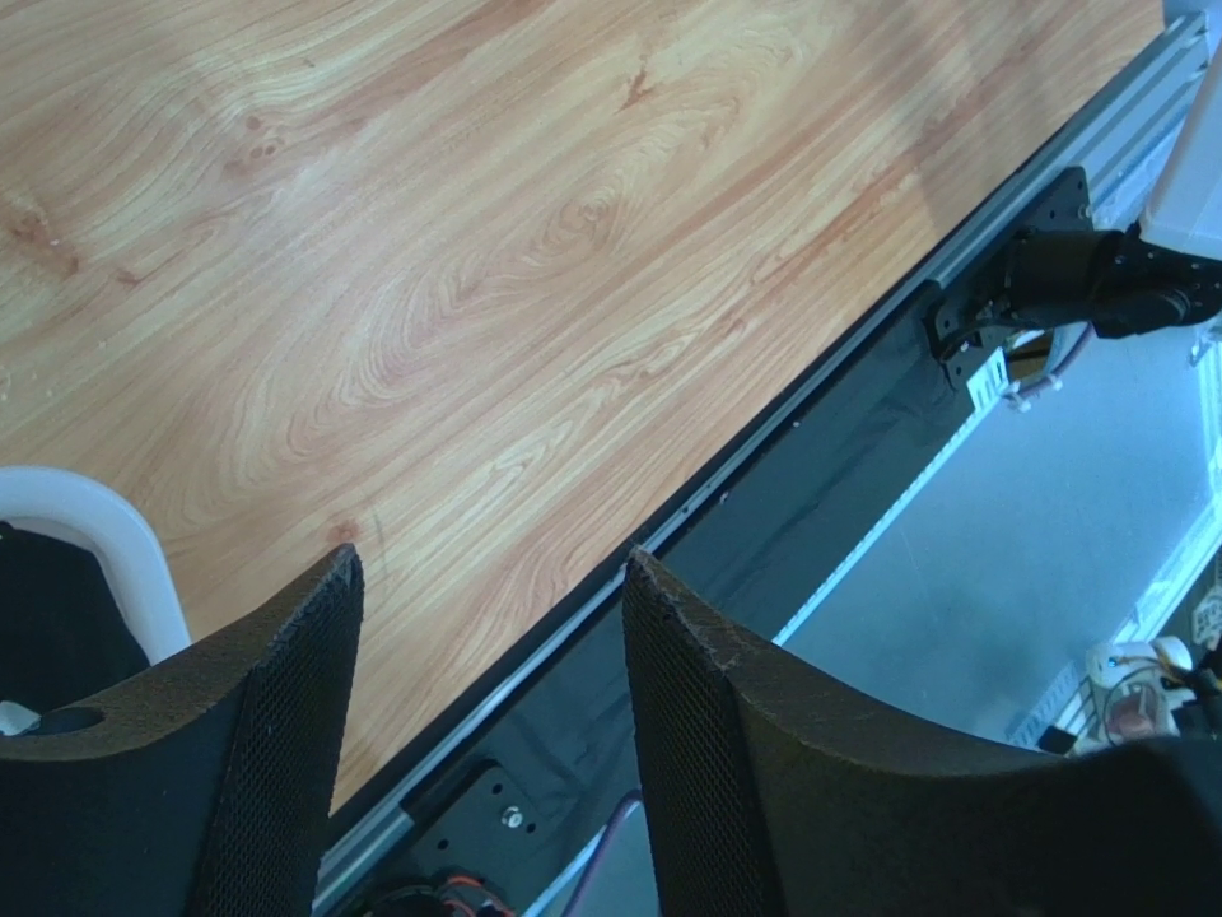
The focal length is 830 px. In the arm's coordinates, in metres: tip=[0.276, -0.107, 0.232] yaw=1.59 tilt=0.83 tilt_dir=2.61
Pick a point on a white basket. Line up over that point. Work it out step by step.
White basket: at (50, 501)
Spot straight below the gripper: (224, 417)
Error right in the picture ≈ -0.068 m
Error up in the picture ≈ -0.005 m
Picture right, in the arm's axes = (cos(yaw), sin(yaw)) = (cos(1.59), sin(1.59)) = (-0.019, 1.000)
Picture up, in the arm's axes = (-sin(yaw), cos(yaw)) = (-1.000, -0.019)
Move = error right · picture right + error up · picture up = -0.068 · (-0.019, 1.000) + (-0.005) · (-1.000, -0.019) = (0.006, -0.068) m
New position = tip + move = (0.276, -0.107) + (0.006, -0.068) = (0.282, -0.175) m
Length of the move = √(0.006² + (-0.068)²) = 0.068 m
Lined up before the move (within 0.02 m)? 0.068 ≥ 0.02, so no
